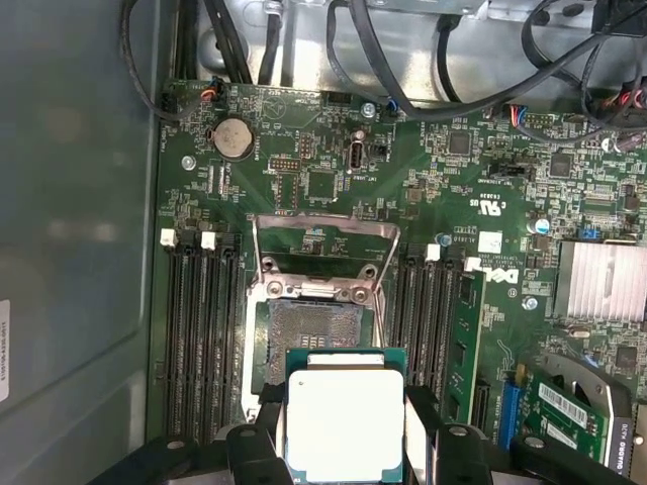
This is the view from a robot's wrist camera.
The depth of the open socket @ (313, 325) is 22.1 cm.
In camera coordinates, the green motherboard @ (303, 163) has a depth of 21.9 cm.
Relative to the camera, the cpu @ (343, 414) sits at a depth of 14.2 cm.
From the viewpoint of this photo, the point at (528, 200) is 22.4 cm away.
The point at (522, 119) is at a depth of 22.0 cm.
